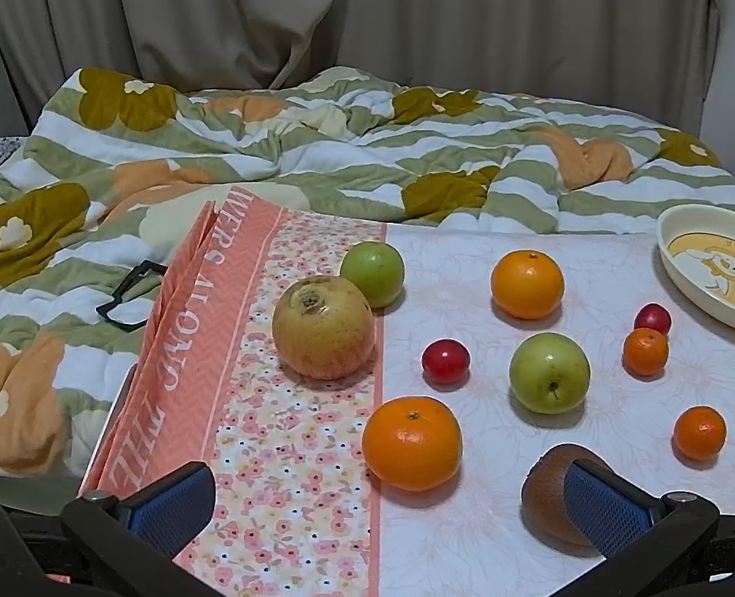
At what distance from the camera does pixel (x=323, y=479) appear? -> 312 mm from the camera.
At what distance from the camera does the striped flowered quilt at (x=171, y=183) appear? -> 943 mm from the camera.
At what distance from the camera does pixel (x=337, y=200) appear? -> 896 mm from the camera.
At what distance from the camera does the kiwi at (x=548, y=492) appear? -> 263 mm from the camera.
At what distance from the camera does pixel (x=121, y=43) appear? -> 1323 mm from the camera.
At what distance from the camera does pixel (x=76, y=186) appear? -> 925 mm from the camera.
